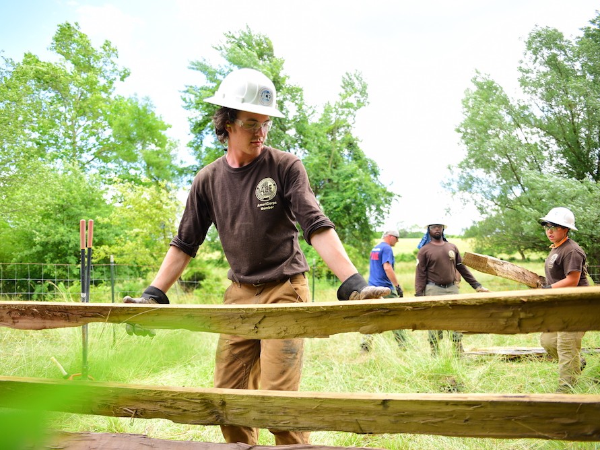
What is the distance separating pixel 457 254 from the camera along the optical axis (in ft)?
21.4

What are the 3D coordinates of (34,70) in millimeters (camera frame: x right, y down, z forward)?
(-10747, -6260, 19200)

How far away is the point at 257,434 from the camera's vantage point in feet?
7.65

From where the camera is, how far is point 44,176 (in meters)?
10.2

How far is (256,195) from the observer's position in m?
2.36

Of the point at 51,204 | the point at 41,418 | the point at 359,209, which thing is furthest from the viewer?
the point at 359,209

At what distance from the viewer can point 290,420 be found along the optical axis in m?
1.66

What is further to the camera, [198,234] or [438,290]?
[438,290]

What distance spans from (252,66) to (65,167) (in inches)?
313

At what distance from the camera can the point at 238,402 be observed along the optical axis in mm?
1722

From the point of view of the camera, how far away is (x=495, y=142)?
515 inches

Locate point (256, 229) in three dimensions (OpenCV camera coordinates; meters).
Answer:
(-0.22, 0.02, 2.35)

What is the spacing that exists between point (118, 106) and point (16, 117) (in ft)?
45.6

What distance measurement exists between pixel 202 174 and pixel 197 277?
13.2 metres

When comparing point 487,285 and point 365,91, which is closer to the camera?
point 487,285

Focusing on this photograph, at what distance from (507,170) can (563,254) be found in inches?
381

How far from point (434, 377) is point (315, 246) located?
9.85 ft

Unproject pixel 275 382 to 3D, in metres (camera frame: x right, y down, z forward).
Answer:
(-0.11, 0.71, 2.16)

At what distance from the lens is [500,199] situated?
13688 mm

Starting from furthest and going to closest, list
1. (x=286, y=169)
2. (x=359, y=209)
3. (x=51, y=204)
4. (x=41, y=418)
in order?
1. (x=359, y=209)
2. (x=51, y=204)
3. (x=286, y=169)
4. (x=41, y=418)

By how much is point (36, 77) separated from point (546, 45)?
18977mm

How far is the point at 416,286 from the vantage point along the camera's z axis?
21.0ft

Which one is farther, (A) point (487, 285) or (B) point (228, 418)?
(A) point (487, 285)
